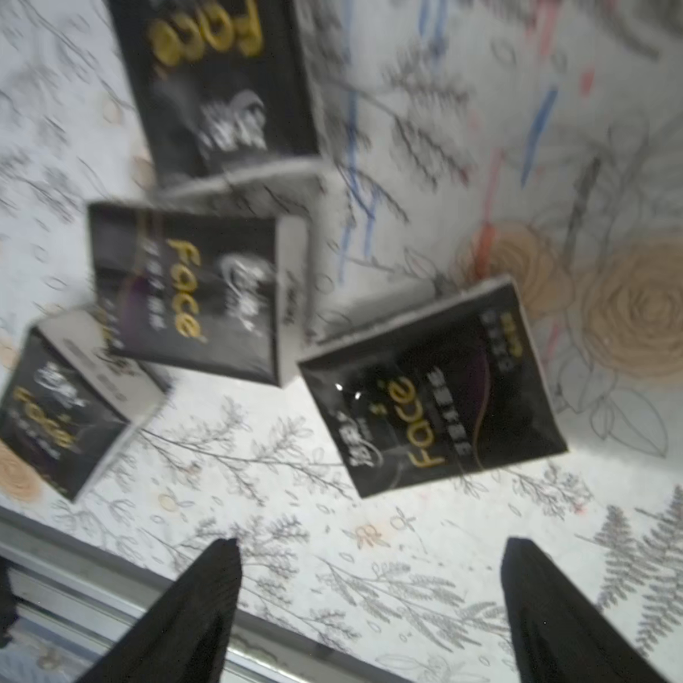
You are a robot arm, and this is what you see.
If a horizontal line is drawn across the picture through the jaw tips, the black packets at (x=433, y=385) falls above it.
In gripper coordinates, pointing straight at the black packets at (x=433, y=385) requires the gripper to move up.
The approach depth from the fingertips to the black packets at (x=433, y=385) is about 0.02 m.
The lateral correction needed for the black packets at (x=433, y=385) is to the right.
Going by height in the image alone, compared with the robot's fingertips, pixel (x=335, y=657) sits lower.
